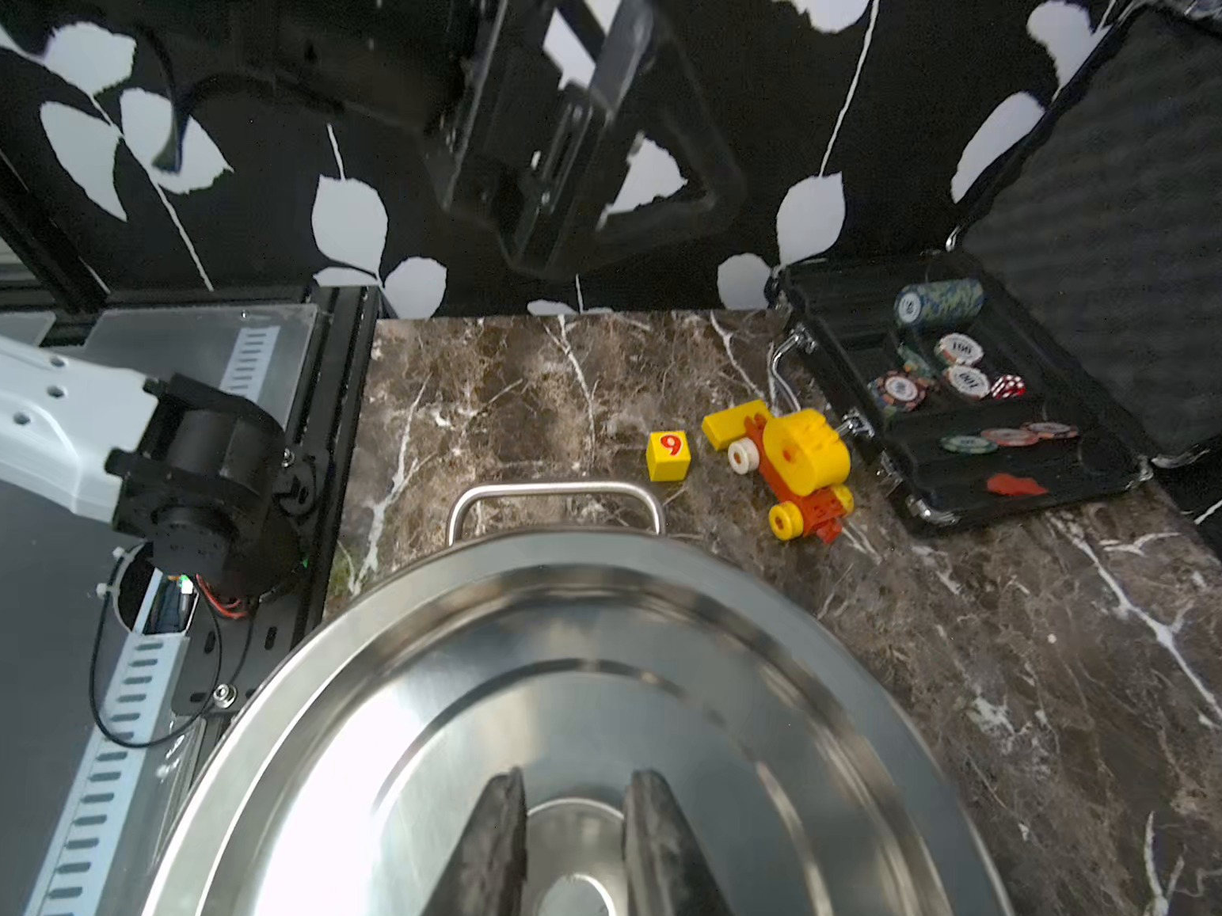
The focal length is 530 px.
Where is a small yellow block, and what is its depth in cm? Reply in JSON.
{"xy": [726, 423], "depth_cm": 46.8}
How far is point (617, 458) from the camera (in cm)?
46.1
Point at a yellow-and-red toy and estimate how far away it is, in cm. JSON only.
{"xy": [794, 450], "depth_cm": 39.8}
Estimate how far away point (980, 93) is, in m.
0.475
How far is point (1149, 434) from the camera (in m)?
0.434
